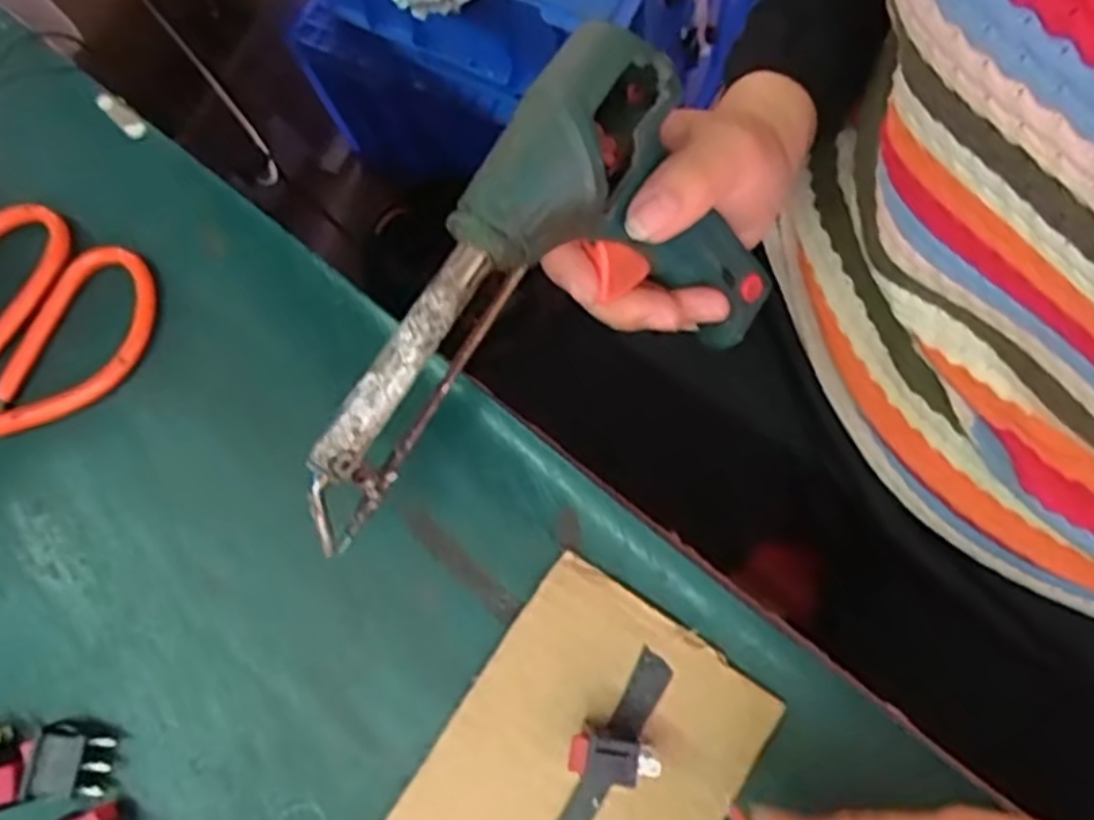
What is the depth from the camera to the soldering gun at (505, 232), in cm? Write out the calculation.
Opposite edges: (309, 508), (762, 268)
Actual size across the view ≈ 18.5 cm
Apparent size = √((762 - 309)² + (508 - 268)²) = 513 px
Focal length ≈ 850 px
Distance = focal length · actual size / apparent size = 850 · 18.5 / 513 = 30.7 cm
